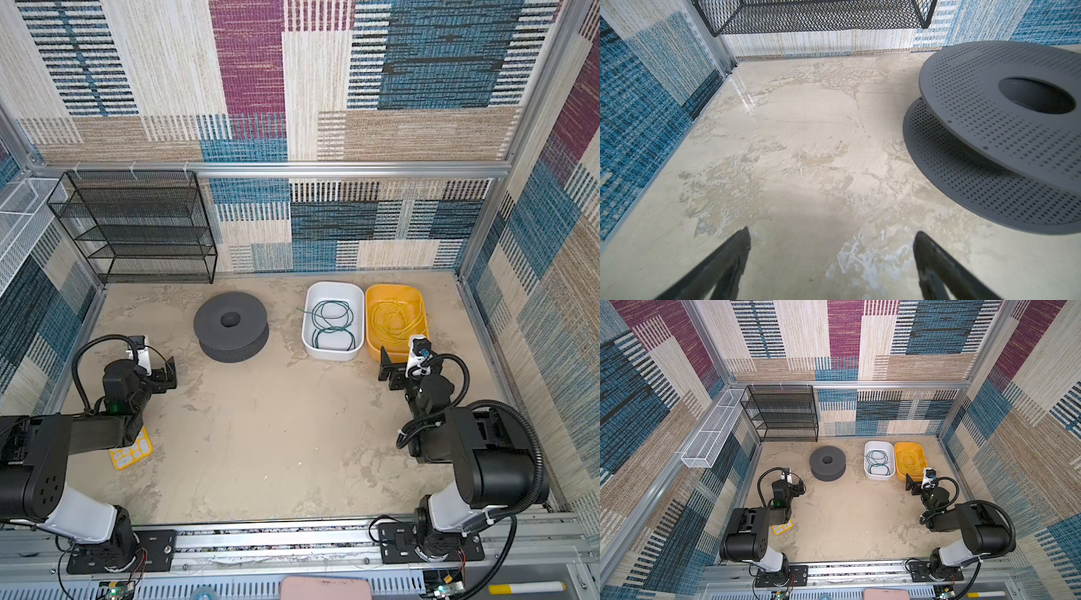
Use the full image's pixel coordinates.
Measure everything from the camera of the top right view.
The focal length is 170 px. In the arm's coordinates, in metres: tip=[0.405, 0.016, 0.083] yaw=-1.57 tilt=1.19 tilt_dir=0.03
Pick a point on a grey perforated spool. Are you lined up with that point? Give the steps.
Grey perforated spool: at (990, 117)
Where the gripper would land if it went straight down: (835, 263)
Offset right in the picture: about 0.135 m
Offset up in the picture: about 0.084 m
Picture right, in the arm's axes = (cos(yaw), sin(yaw)) = (cos(-1.57), sin(-1.57)) = (0.001, -1.000)
Picture up, in the arm's axes = (-sin(yaw), cos(yaw)) = (1.000, 0.001)
Move = offset right * picture right + offset up * picture up = 0.135 * (0.001, -1.000) + 0.084 * (1.000, 0.001) = (0.084, -0.135) m
New position = tip + move = (0.405, 0.016) + (0.084, -0.135) = (0.489, -0.119) m
Distance to move = sqrt(0.084^2 + (-0.135)^2) = 0.159 m
Lined up (within 0.02 m)? 0.159 >= 0.02, so no
